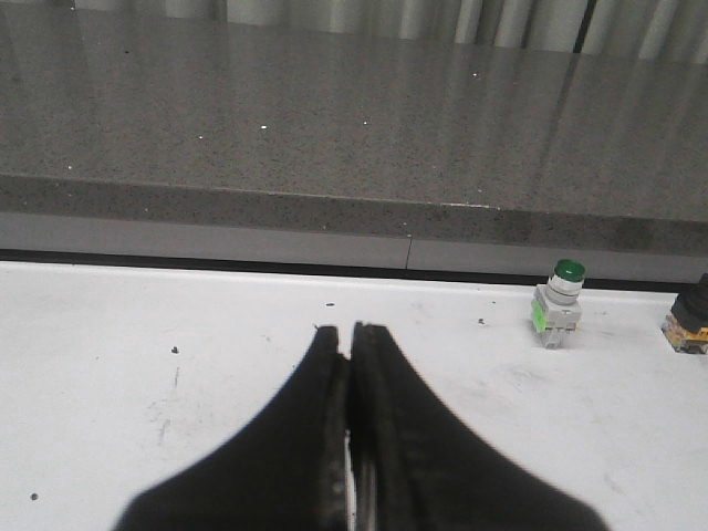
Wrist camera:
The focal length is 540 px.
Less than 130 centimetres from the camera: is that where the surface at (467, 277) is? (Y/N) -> Y
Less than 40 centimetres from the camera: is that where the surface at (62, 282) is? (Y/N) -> N
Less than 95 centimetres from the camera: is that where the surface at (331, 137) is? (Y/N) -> Y
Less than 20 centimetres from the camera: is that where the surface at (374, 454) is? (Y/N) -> Y
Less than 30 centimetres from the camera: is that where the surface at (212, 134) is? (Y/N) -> N
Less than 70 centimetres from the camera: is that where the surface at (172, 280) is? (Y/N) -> Y
